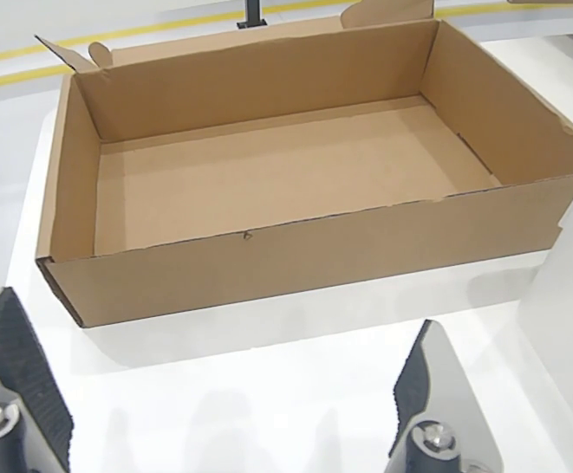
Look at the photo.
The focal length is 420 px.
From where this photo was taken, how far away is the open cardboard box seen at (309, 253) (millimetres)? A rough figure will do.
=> 238 mm
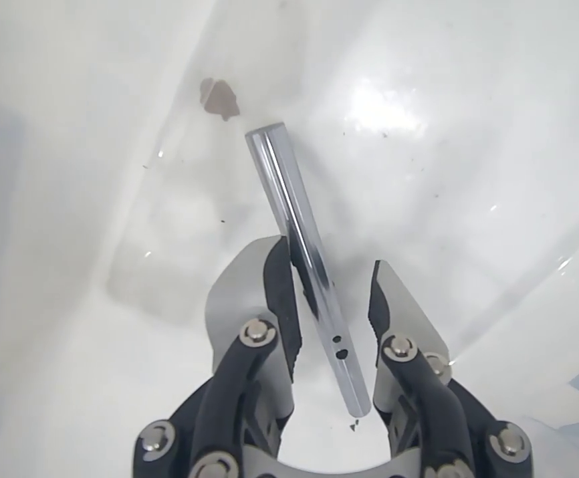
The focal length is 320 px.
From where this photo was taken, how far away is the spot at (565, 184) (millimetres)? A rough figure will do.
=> 119 mm
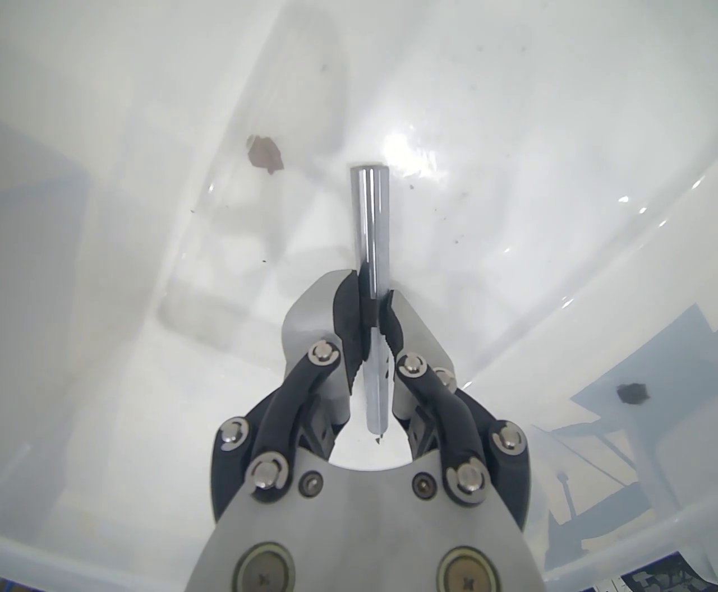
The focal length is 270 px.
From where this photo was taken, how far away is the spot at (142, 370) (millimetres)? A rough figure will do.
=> 144 mm
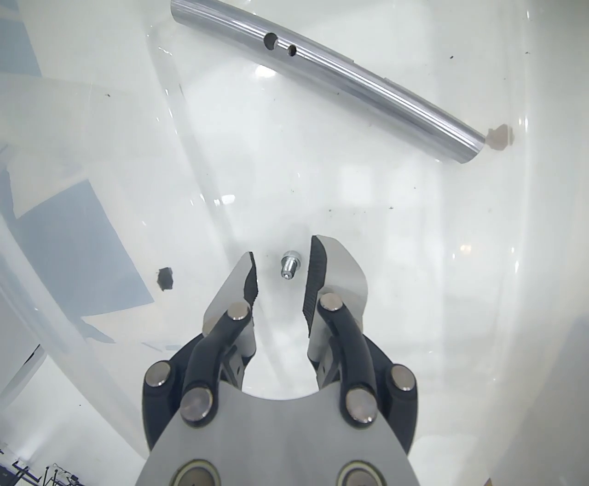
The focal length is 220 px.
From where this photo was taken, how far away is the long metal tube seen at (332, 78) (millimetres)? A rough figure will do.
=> 96 mm
